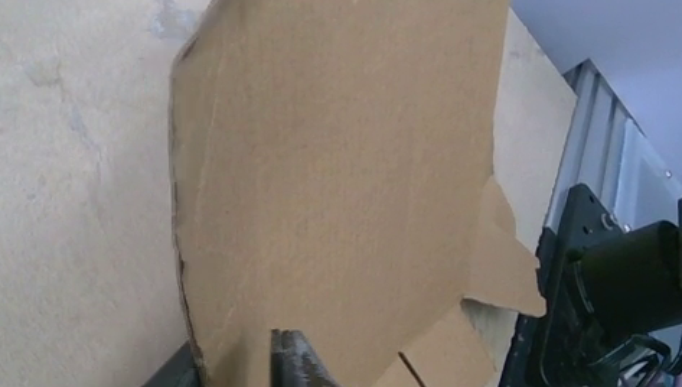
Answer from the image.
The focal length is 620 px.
(1) Estimate the distance that separates the surface at column 74, row 309 and the surface at column 160, row 109.
A) 9.7 cm
B) 5.4 cm
Solution: A) 9.7 cm
(2) How far away does the surface at column 160, row 109 sit from the point where this was shot?
A) 25.7 cm
B) 43.6 cm
Solution: A) 25.7 cm
(3) Depth reading at the surface at column 574, row 305?
A) 12.8 cm
B) 39.9 cm
C) 22.6 cm
Solution: B) 39.9 cm
(4) Can you tell if the surface at column 74, row 309 is closer to the camera than the surface at column 661, row 149?
A) Yes
B) No
Solution: A) Yes
(5) is the camera less than 20 cm away from the surface at column 645, row 266
A) No
B) Yes
Solution: A) No
(6) Is it the surface at column 571, row 273 or the surface at column 571, row 33 that's closer to the camera?
A) the surface at column 571, row 273
B) the surface at column 571, row 33
Solution: A) the surface at column 571, row 273
